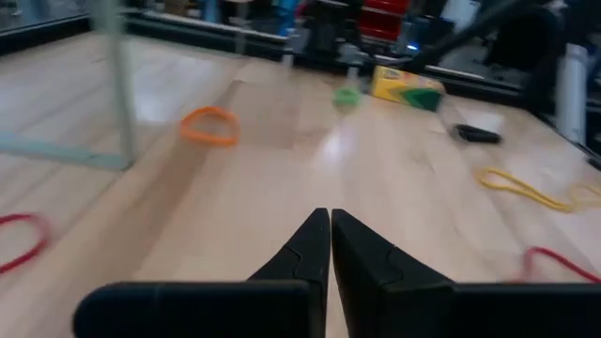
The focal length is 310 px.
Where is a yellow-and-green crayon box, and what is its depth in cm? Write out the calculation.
Pixel: (401, 87)
Endpoints: (374, 80), (441, 97)
Apparent span = sqrt((441 - 374)^2 + (97 - 80)^2) = 69 px
Actual span: about 9.5 cm
Distance from the camera = focal length * actual span / apparent span = 310 * 9.5 / 69 = 42.7 cm
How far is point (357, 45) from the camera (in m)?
0.506
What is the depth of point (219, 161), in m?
0.247
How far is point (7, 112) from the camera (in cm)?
25.3
